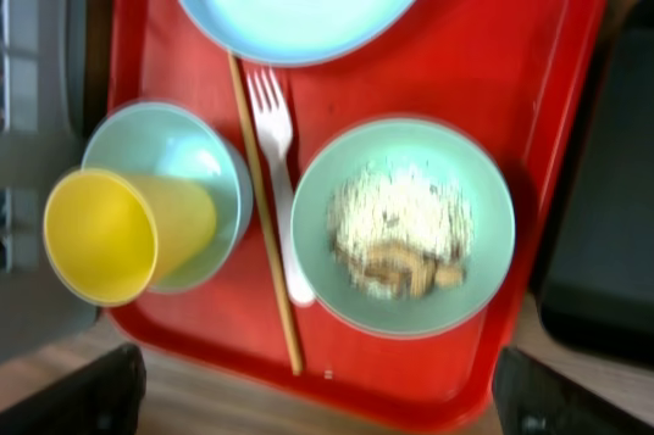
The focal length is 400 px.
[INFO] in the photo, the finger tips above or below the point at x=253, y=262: Below.
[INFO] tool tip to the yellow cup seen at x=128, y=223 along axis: 15cm.
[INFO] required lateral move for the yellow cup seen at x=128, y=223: Left.
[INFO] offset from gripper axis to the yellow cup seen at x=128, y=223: 12cm to the left / 4cm down.
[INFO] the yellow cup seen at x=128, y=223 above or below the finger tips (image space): Above.
